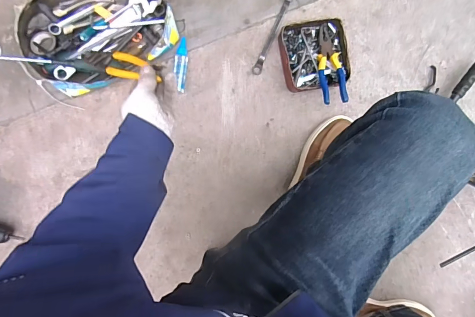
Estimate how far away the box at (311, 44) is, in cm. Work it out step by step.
Edge pixels: (281, 60), (348, 49)
Actual size ≈ 16.7 cm
Size in pixels = √((348 − 281)² + (60 − 49)²) = 68 px
Focal length ≈ 340 px
Depth = focal length × actual size ÷ size in pixels = 340 × 16.7 ÷ 68 = 83.5 cm
